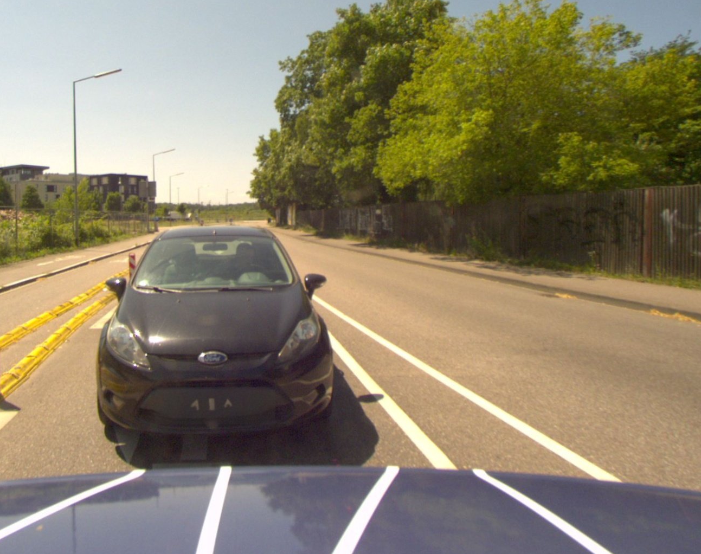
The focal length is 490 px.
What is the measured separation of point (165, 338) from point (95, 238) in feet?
87.0

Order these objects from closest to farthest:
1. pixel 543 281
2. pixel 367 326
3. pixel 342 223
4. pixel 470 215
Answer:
pixel 367 326, pixel 543 281, pixel 470 215, pixel 342 223

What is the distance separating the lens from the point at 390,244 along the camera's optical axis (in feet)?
79.5

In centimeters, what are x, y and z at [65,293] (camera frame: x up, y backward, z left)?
(-45, -1011, 645)

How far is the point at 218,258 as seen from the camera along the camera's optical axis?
4.27 metres

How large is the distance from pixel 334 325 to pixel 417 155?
9.21m

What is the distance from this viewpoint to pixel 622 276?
13.6m

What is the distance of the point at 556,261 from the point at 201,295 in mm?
12475

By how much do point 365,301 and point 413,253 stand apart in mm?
11273

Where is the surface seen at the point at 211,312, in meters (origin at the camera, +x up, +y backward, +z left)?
(-0.27, -3.61, 1.06)

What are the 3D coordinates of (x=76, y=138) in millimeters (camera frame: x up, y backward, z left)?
(6639, -21129, 13277)

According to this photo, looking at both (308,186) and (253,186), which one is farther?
(253,186)

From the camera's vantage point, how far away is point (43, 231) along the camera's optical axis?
61.2ft

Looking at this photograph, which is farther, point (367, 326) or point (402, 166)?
point (402, 166)

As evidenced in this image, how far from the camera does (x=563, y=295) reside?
11.6 m

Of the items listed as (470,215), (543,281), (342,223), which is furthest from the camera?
(342,223)

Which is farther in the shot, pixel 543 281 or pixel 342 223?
pixel 342 223

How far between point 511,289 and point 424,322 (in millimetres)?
5285

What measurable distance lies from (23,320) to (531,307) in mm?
9355

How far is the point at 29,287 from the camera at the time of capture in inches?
429

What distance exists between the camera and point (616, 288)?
12.3m

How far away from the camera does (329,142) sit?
2704 centimetres

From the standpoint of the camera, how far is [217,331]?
3.28 m
